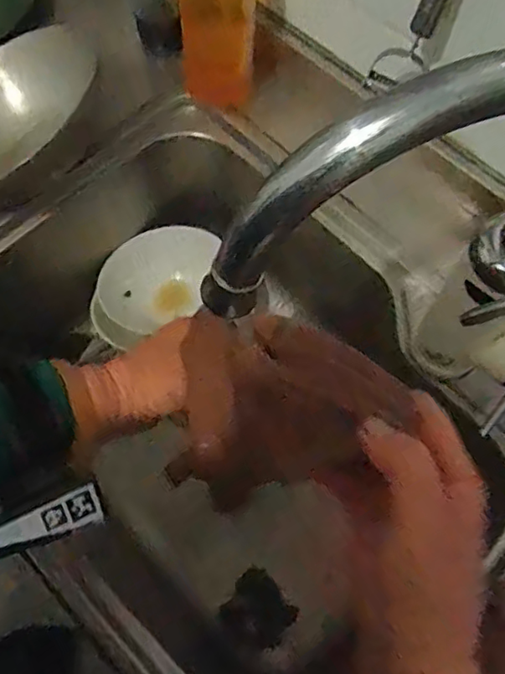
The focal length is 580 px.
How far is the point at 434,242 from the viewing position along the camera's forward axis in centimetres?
58.7

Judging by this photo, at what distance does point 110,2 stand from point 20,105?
0.511ft

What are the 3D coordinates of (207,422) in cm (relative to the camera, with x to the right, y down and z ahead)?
(-2.6, 4.9, 34.2)

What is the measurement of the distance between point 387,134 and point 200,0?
0.510m

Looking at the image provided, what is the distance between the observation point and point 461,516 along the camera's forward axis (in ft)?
0.891

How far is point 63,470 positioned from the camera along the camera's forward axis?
387mm

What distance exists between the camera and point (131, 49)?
0.666 m

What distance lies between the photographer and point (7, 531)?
35.4 cm

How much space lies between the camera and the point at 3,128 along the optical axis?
681 millimetres

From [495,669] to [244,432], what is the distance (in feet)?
0.918

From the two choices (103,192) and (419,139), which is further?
(103,192)

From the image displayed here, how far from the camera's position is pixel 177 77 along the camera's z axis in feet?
2.215

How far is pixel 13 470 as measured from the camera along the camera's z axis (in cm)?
36.6

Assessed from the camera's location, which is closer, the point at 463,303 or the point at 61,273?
the point at 463,303

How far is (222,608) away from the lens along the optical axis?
2.196 ft

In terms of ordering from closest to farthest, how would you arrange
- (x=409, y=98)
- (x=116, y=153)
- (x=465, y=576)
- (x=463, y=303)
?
(x=409, y=98)
(x=465, y=576)
(x=463, y=303)
(x=116, y=153)

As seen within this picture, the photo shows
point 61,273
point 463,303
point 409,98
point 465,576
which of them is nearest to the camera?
point 409,98

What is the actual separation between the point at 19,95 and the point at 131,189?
159mm

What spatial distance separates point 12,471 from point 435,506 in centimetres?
25.0

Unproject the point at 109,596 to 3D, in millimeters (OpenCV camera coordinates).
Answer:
(-127, 231, 535)

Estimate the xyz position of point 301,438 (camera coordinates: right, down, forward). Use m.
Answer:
(0.025, 0.052, 0.302)

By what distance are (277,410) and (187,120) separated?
470 millimetres
